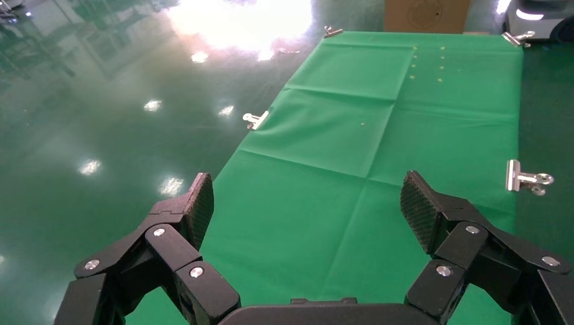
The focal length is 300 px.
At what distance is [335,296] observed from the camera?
46.5cm

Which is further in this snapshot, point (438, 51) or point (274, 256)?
point (438, 51)

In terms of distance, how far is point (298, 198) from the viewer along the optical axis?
0.599m

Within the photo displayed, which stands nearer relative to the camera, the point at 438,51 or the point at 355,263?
the point at 355,263

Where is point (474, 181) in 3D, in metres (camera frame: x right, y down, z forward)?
(0.360, 0.029, 0.565)

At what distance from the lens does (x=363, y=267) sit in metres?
0.487

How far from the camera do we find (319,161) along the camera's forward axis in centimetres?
65.8

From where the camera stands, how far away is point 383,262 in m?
0.488

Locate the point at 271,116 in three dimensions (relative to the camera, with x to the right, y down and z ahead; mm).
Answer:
(-42, -130, 776)

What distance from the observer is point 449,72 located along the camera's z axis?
0.792 meters

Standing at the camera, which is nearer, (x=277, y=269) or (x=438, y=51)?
(x=277, y=269)

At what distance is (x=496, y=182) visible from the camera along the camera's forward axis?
554mm

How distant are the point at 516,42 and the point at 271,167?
780 mm

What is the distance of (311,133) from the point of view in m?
0.718

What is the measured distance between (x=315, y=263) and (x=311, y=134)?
0.323 metres

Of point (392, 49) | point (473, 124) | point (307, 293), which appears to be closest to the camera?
point (307, 293)

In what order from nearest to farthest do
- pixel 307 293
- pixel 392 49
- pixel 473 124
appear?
pixel 307 293 → pixel 473 124 → pixel 392 49

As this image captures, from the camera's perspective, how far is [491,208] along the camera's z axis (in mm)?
519

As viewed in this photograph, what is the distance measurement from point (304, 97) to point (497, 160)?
1.554 ft

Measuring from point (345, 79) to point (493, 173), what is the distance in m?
0.447

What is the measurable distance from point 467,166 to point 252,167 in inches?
17.67

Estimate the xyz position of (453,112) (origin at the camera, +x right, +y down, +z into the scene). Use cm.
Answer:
(39.2, -12.6, 69.3)

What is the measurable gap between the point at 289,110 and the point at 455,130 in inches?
15.75
